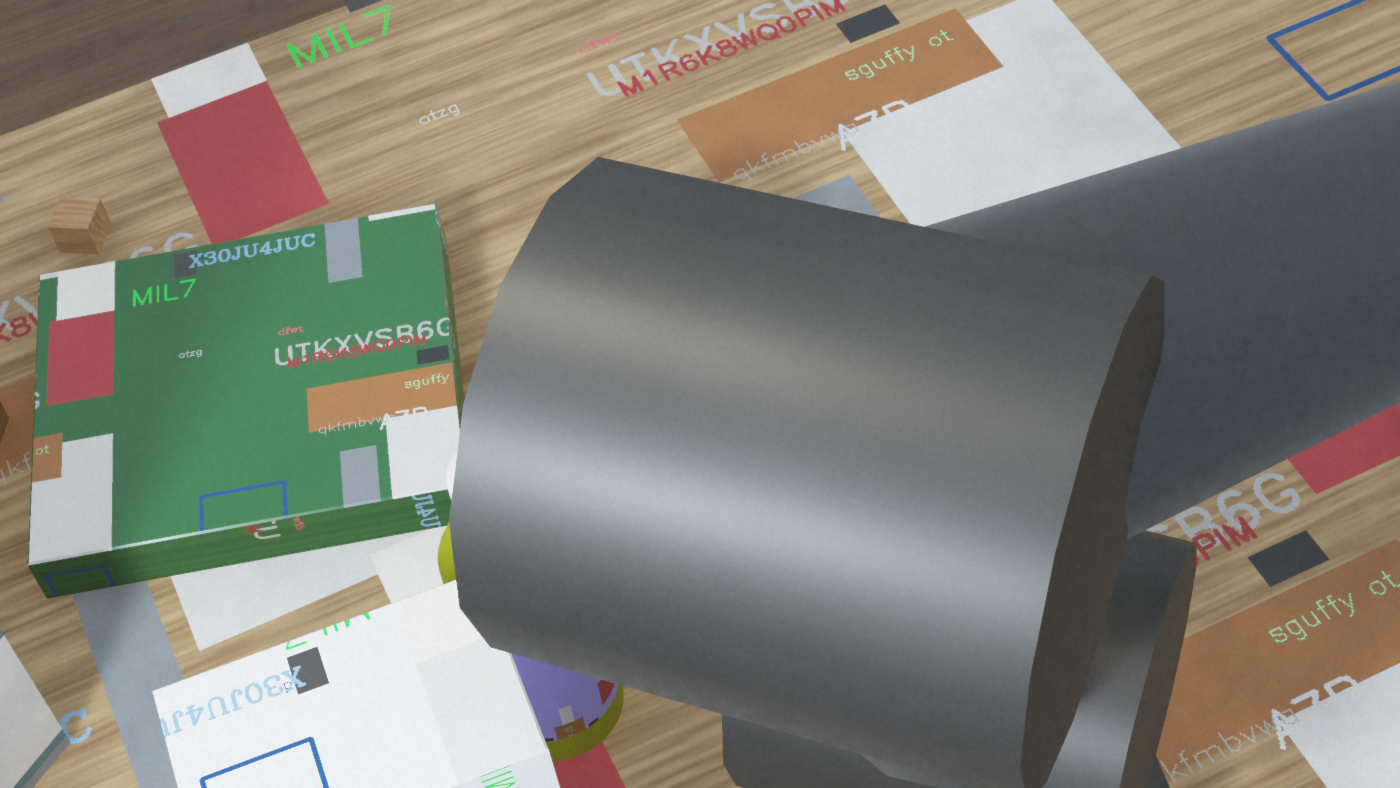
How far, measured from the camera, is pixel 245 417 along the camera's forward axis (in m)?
0.937

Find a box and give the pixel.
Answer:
[243,401]

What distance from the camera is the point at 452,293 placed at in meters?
1.001

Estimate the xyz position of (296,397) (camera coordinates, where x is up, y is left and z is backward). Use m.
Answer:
(-0.001, 0.165, -0.941)

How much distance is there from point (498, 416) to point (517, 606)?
0.137ft

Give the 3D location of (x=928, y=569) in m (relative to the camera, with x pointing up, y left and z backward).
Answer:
(-0.032, -0.042, -0.418)

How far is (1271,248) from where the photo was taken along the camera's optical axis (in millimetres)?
535

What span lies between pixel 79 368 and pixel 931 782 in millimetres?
466

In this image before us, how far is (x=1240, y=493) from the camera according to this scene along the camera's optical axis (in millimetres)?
897

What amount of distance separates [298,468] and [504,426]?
49.3 cm

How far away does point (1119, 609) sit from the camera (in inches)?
25.60

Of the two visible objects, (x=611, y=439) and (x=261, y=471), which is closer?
(x=611, y=439)

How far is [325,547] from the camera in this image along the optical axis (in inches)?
36.32

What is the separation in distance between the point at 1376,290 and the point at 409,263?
513mm

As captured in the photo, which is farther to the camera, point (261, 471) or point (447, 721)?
point (261, 471)

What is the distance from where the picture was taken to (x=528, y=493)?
443 millimetres

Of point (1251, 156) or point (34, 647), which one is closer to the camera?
point (1251, 156)

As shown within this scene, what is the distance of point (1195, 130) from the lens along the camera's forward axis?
1.020m
